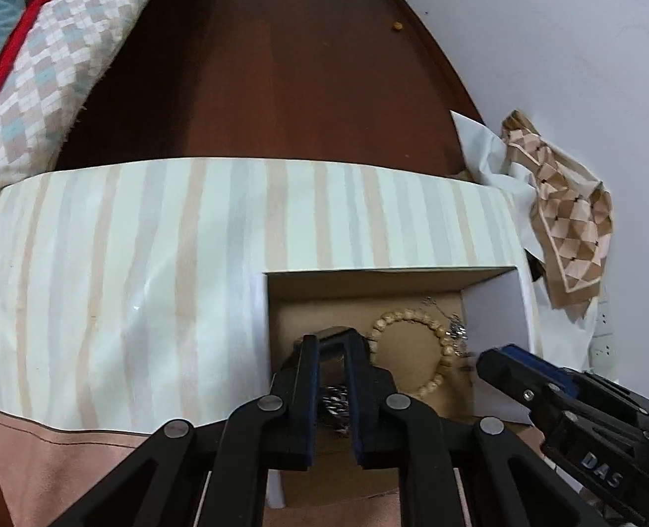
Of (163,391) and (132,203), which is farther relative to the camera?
(132,203)

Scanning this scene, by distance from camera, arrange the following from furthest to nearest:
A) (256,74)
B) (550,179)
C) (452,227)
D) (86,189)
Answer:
1. (256,74)
2. (550,179)
3. (452,227)
4. (86,189)

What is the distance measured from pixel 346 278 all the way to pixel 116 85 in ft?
3.443

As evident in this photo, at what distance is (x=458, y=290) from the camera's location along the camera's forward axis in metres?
0.244

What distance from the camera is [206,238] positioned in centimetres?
20.7

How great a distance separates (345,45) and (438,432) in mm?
1291

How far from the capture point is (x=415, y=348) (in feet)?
0.730

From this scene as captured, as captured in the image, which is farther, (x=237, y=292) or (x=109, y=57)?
(x=109, y=57)

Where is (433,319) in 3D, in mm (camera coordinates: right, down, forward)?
(87, 45, 229)

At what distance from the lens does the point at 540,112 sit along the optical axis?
667 mm

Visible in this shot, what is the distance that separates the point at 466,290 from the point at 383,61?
1139mm

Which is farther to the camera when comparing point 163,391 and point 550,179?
point 550,179

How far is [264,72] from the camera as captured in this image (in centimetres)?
83.5

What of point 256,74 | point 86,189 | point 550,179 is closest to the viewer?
point 86,189

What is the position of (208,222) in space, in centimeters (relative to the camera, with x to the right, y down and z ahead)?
(-8.5, -3.0, 21.0)

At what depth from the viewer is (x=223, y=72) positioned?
80.0cm

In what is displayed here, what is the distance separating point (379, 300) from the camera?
0.733 feet

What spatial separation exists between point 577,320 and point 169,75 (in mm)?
1390

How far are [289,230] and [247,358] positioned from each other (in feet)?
0.322

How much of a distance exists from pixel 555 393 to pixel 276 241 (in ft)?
0.657

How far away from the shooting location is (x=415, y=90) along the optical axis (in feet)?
3.249

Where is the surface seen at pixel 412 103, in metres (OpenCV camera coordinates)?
(0.314, -0.575, 0.955)

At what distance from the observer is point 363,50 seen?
1.000 m
